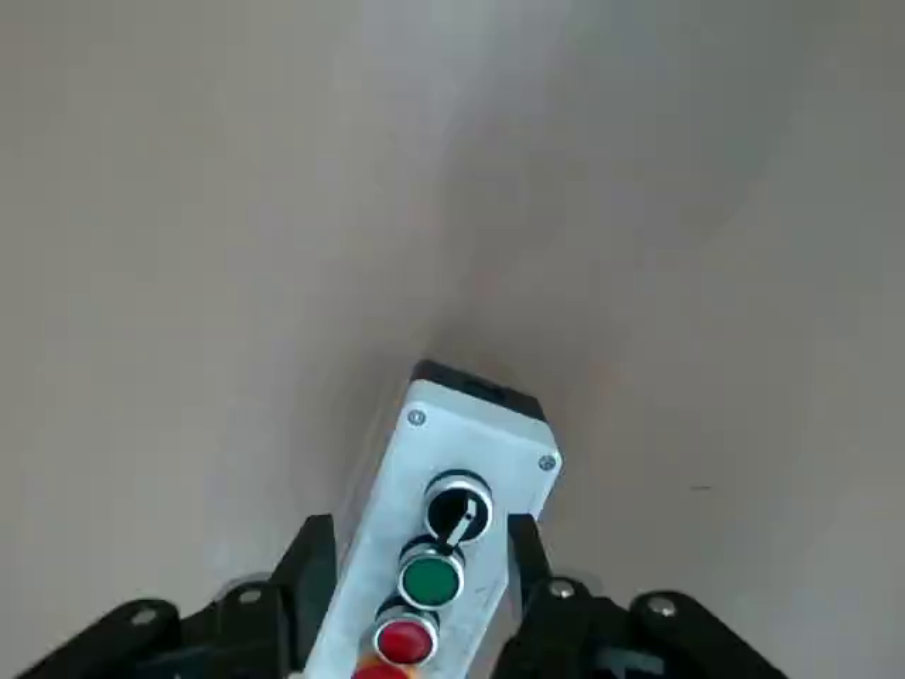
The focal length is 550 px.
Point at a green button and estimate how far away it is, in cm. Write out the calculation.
Location: (429, 579)
Edge pixels: (402, 581), (458, 581)
Apparent size = 458 - 402 = 56 px
True size ≈ 2.2 cm
Depth = focal length * true size / apparent size = 550 * 2.2 / 56 = 21.6 cm
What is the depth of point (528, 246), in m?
0.262
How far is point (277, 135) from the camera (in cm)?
25.1
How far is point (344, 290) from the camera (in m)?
0.268
